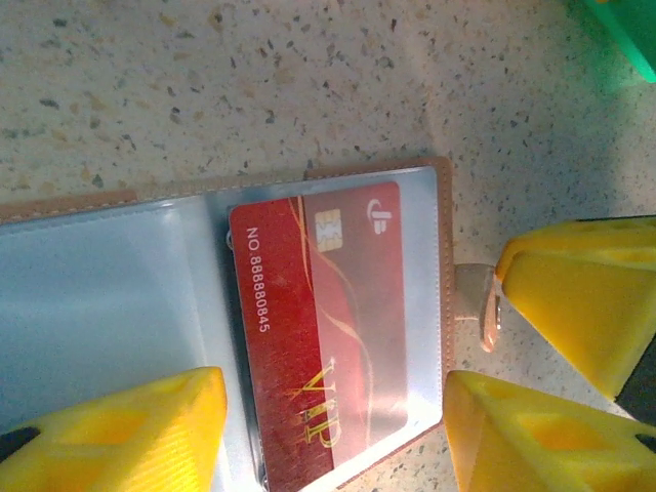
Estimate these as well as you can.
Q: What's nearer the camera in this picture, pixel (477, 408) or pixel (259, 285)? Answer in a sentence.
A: Pixel (477, 408) is closer to the camera.
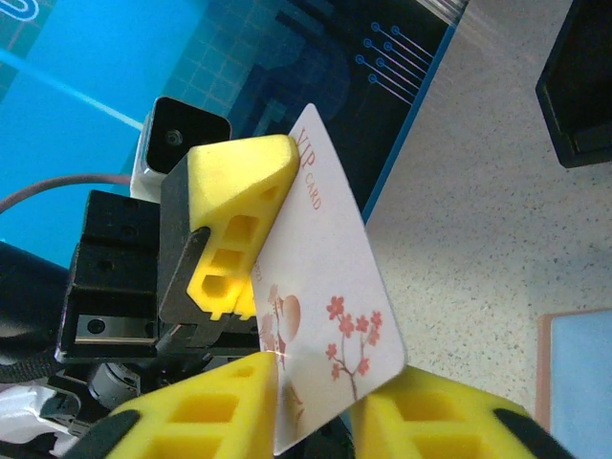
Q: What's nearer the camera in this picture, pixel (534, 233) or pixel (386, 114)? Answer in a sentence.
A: Pixel (534, 233) is closer to the camera.
